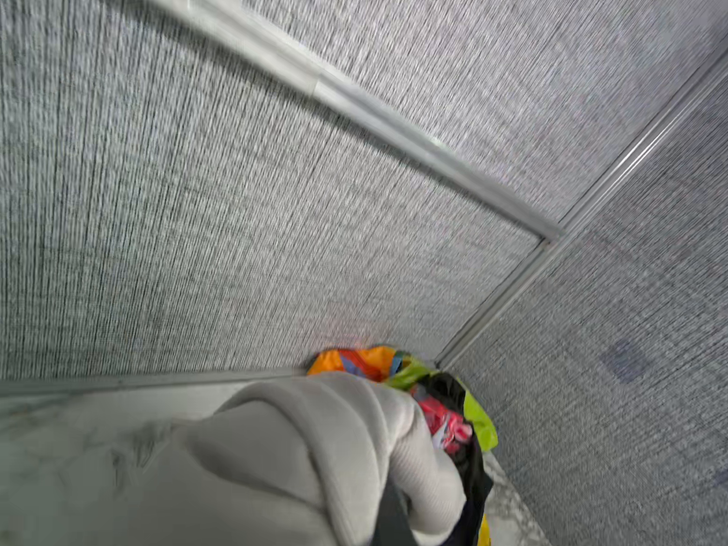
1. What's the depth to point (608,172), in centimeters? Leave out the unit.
73.1
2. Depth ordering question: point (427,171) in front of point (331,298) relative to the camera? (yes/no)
Yes
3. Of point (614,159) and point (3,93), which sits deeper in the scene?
point (614,159)
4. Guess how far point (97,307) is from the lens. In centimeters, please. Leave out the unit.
39.9
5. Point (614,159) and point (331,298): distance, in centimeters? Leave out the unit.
67.9
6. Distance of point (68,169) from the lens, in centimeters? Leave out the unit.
30.4
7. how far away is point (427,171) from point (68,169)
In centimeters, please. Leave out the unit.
46.0
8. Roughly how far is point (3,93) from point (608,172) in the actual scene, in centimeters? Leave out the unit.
97.9
